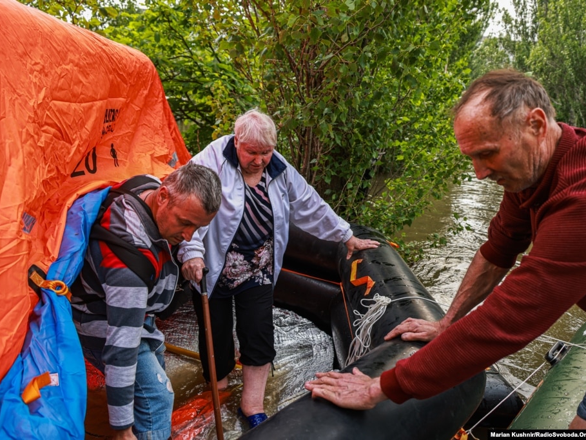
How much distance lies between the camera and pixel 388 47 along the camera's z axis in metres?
3.70

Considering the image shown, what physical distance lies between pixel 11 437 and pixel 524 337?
157 cm

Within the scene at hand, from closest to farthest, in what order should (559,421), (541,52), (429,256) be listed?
(559,421)
(429,256)
(541,52)

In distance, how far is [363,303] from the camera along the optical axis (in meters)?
2.94

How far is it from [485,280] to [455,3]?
326 centimetres

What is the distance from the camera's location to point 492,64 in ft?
104

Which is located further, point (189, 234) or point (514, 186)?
point (189, 234)

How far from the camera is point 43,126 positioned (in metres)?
2.24

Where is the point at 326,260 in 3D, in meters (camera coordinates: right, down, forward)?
(0.25, 0.30, 3.82)

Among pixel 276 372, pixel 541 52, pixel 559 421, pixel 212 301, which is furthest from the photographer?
pixel 541 52

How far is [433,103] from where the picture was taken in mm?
5099

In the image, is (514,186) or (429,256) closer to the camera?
(514,186)

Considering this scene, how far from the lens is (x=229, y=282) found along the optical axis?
2.73m

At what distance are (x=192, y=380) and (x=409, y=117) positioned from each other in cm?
322

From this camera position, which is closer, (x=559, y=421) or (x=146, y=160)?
(x=559, y=421)

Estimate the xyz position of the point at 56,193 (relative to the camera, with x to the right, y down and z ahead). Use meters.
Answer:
(-1.07, -0.12, 2.29)

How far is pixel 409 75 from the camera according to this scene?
3869 mm

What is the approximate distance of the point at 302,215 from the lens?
3077 millimetres

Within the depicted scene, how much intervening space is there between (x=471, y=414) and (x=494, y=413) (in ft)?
3.50

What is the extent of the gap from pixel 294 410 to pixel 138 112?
2.47 metres

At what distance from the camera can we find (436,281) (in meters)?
5.78

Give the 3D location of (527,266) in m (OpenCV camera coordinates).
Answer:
(0.63, 0.13, 1.36)

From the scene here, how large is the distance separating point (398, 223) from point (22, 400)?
385 centimetres
